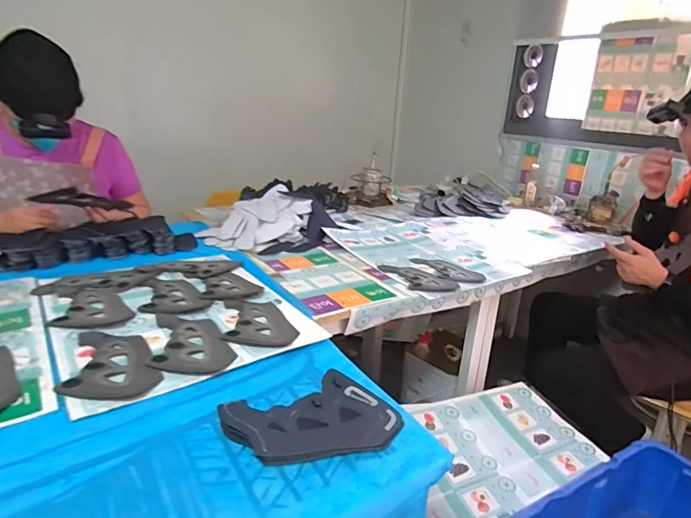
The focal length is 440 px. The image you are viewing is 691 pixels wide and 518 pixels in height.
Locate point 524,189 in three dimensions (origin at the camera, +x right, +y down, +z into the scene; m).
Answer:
(0.958, -0.369, 2.249)

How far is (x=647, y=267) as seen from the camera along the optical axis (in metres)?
1.106

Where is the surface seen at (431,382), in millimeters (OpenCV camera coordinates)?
(294, 419, 1464)

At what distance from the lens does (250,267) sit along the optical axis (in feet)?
3.601

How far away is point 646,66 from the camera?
1792 millimetres

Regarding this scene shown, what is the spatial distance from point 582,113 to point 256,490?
2238 millimetres

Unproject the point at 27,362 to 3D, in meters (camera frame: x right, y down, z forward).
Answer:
(-0.466, 0.153, 0.702)

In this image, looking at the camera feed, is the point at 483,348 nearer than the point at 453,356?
Yes

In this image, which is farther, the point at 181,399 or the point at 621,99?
the point at 621,99

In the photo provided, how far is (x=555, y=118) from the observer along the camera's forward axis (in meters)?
2.163

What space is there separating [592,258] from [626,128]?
82.4 cm

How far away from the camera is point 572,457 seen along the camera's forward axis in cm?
102.8

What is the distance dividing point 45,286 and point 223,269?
337 mm

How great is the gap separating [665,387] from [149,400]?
4.073 ft

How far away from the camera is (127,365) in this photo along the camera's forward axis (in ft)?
2.278

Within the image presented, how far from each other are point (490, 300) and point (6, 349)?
105.1 centimetres

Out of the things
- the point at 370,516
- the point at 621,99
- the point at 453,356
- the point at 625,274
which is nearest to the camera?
the point at 370,516

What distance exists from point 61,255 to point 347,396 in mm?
834

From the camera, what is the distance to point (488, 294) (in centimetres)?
119.2

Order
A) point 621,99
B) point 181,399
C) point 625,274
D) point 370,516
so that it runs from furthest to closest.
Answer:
point 621,99, point 625,274, point 181,399, point 370,516

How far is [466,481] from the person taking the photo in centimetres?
96.4

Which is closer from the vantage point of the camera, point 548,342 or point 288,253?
point 288,253

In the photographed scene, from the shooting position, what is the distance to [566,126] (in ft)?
7.034
